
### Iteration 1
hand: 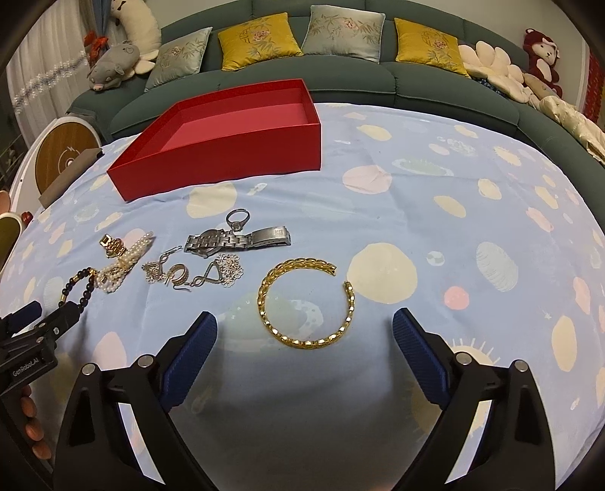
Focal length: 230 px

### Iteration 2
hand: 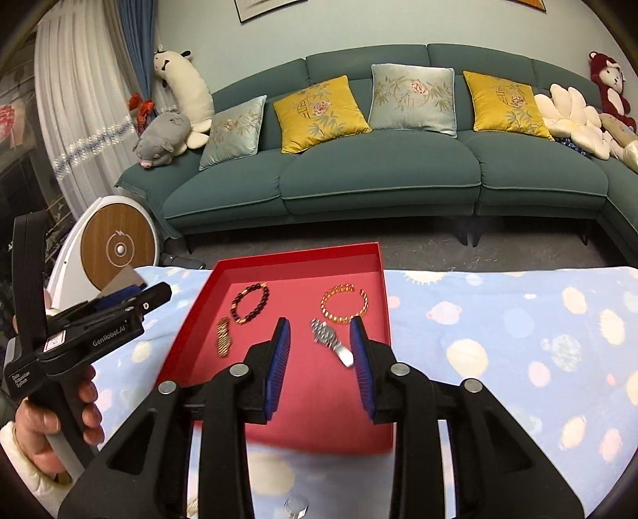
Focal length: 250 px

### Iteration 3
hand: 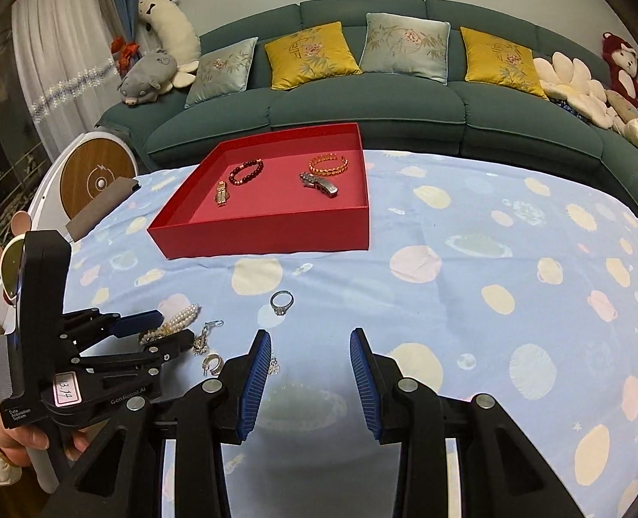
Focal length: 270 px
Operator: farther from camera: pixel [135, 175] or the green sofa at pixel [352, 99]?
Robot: pixel [135, 175]
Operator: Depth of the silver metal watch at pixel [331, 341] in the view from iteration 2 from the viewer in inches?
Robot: 9.8
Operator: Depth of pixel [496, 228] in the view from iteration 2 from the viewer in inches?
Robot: 34.7
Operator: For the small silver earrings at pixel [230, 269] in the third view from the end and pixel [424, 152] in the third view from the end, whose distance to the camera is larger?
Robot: pixel [424, 152] in the third view from the end
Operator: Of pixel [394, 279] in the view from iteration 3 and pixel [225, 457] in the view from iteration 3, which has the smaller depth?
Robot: pixel [225, 457] in the view from iteration 3
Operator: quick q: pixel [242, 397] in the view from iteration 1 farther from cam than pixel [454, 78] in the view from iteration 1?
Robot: No
